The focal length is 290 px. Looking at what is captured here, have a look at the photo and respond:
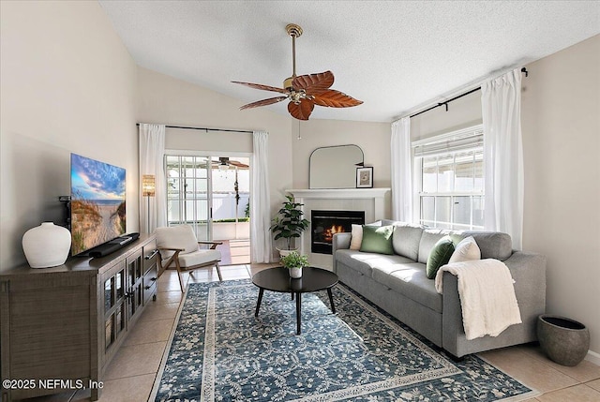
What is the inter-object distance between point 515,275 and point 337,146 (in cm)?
356

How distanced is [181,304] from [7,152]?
2240mm

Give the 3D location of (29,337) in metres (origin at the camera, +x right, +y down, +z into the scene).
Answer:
(-1.61, 0.81, 1.71)

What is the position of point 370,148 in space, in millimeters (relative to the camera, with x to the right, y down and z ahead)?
(1285, -953, 5215)

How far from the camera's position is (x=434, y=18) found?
240 cm

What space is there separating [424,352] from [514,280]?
928 millimetres

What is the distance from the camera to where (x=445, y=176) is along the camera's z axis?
4.04 metres

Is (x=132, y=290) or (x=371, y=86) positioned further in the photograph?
(x=371, y=86)

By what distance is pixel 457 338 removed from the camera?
7.04ft

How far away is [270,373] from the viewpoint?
2.07 metres

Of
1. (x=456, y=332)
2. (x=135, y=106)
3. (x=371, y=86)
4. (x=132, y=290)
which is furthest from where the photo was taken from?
(x=135, y=106)

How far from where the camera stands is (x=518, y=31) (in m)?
2.36

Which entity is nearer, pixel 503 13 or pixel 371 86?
pixel 503 13

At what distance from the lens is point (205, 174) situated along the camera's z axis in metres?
5.30

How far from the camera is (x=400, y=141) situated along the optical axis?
15.3 ft

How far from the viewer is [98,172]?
2.54 m

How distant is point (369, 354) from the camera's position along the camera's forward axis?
2295 millimetres

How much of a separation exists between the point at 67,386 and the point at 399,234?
11.5 ft

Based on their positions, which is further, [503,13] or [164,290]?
[164,290]

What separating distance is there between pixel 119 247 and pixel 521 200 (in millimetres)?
3730

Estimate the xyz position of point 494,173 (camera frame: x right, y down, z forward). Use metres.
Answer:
(2.05, -0.29, 3.02)

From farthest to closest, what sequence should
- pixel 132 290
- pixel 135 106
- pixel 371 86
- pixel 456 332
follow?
pixel 135 106, pixel 371 86, pixel 132 290, pixel 456 332

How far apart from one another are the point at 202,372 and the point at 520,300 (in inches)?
101
